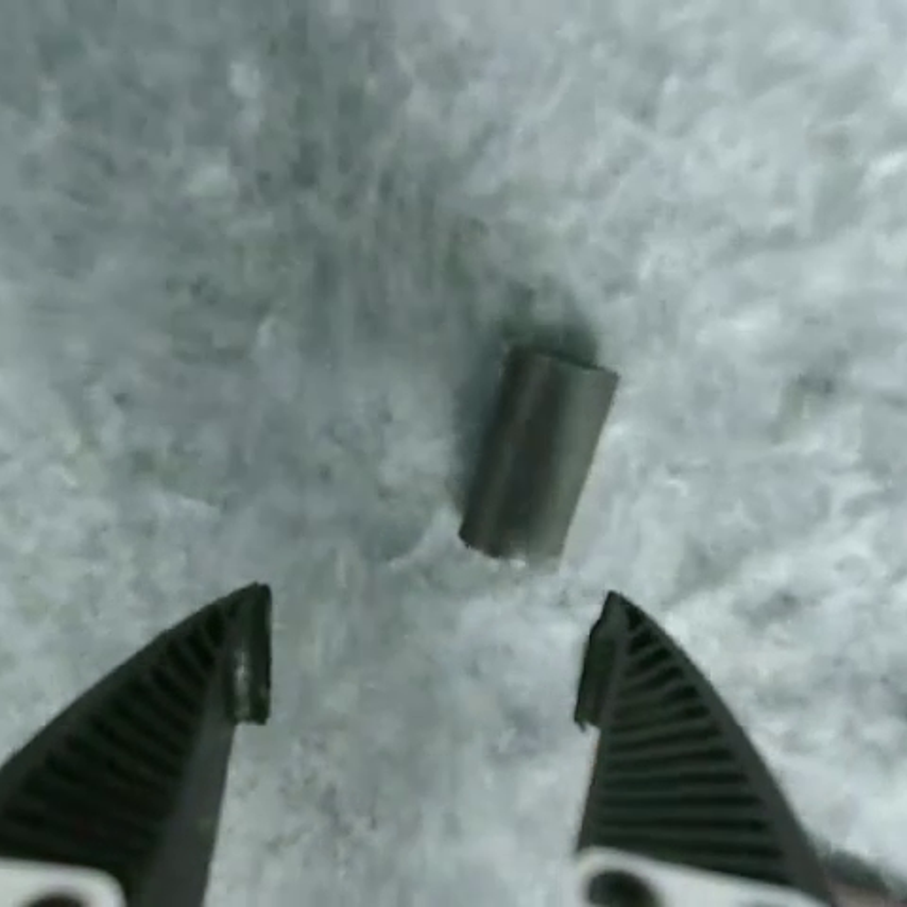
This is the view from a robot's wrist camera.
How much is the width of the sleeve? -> roughly 18 millimeters
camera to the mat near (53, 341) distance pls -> roughly 151 millimeters
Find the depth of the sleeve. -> roughly 136 millimeters
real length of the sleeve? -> roughly 34 millimeters
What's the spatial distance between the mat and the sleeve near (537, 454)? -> roughly 86 millimeters
